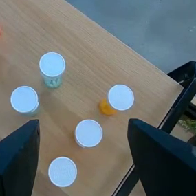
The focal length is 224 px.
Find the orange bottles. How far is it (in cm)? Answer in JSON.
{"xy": [88, 133], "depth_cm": 21.3}
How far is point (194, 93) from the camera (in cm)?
26.9
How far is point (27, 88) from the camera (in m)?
0.22
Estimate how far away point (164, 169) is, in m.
0.07
